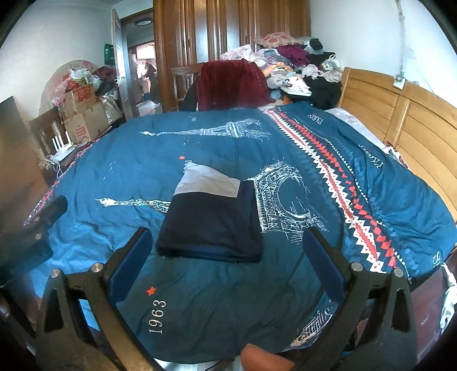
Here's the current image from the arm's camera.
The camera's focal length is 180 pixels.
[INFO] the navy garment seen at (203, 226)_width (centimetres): 25.9
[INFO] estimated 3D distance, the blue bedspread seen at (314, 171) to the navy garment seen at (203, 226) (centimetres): 46.0
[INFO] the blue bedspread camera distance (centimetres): 61.1
